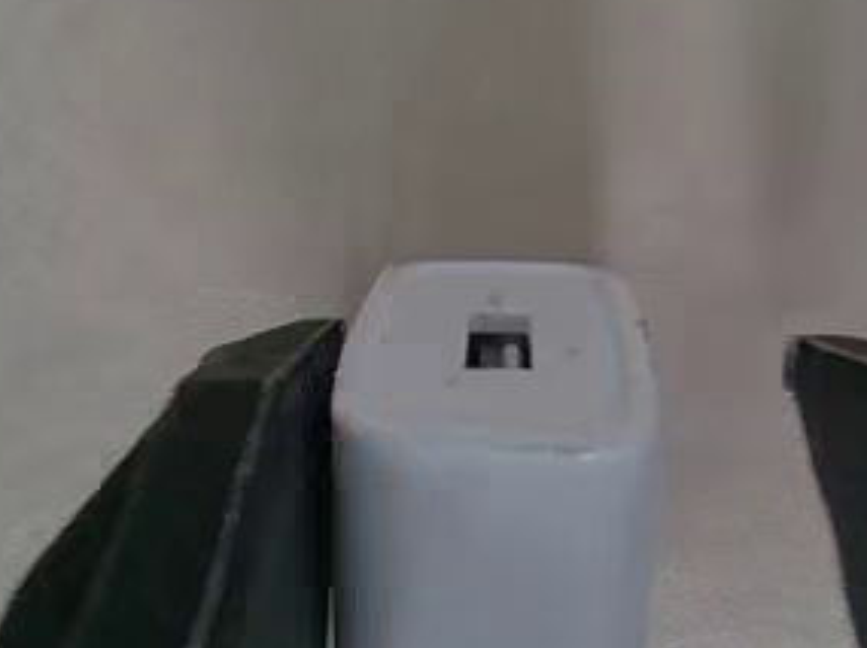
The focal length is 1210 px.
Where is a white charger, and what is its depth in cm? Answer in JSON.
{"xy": [494, 384], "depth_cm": 8.8}
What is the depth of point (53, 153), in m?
0.113
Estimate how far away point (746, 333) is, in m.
0.116
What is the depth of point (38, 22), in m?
0.110
